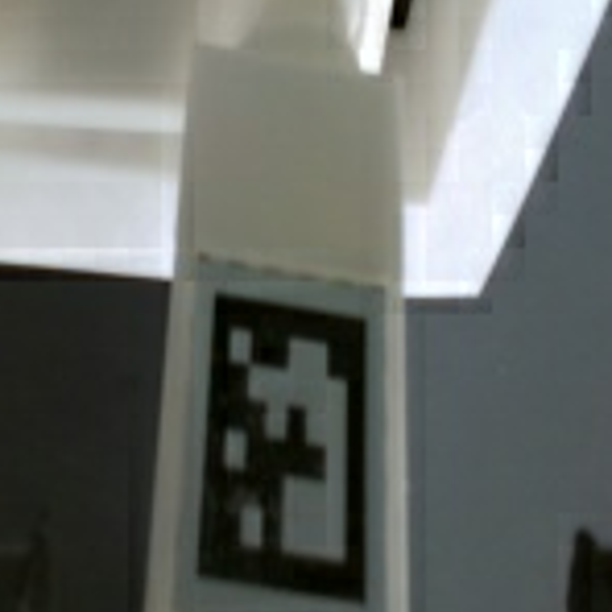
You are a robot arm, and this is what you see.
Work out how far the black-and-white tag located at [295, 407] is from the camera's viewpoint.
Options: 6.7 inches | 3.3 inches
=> 3.3 inches
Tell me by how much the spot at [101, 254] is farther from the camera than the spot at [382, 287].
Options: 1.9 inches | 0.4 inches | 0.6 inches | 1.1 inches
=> 1.9 inches
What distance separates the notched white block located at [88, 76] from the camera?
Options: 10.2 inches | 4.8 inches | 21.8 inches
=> 4.8 inches
